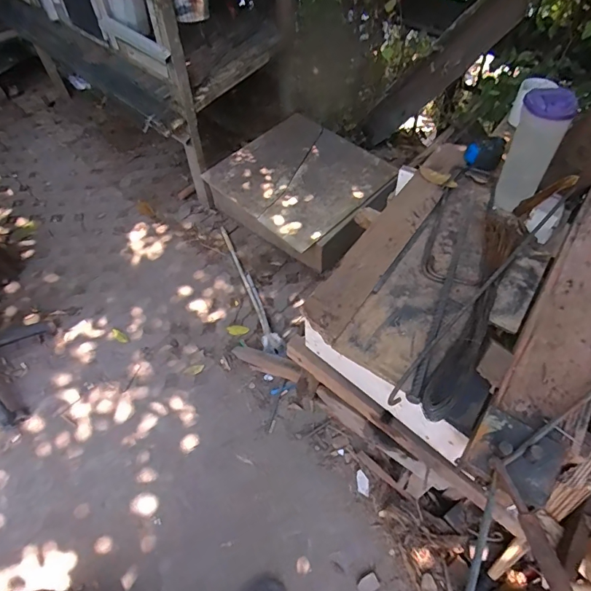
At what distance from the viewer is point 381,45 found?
1542mm

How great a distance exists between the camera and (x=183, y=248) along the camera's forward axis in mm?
1769

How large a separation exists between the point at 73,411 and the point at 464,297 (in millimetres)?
1326

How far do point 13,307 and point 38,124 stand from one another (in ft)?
3.77

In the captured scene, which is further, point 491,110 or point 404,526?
point 491,110

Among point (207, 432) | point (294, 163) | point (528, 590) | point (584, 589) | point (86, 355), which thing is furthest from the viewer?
point (294, 163)

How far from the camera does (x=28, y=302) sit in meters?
1.66

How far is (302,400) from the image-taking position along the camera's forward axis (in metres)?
1.39

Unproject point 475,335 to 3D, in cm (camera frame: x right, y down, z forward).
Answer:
(28.7, 6.4, 66.4)

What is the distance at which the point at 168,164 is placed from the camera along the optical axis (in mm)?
2049

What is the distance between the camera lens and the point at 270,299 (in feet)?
5.34

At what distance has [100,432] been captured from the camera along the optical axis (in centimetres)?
138.3

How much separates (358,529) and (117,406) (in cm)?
87.5

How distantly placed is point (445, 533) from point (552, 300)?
72.7 centimetres

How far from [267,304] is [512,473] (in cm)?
117.9

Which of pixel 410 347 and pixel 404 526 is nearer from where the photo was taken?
pixel 410 347

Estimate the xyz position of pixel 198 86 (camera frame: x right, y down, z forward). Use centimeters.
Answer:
(-35.5, -76.7, 151.8)

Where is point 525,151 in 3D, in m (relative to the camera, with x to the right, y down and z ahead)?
(0.425, -0.267, 0.770)

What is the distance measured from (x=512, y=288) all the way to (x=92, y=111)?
2.31 meters

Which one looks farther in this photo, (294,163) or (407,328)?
(294,163)

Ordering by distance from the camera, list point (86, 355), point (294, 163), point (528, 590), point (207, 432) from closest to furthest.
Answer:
1. point (528, 590)
2. point (207, 432)
3. point (86, 355)
4. point (294, 163)

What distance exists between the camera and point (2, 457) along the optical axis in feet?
4.41

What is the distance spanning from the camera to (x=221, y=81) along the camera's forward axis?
1.57 m
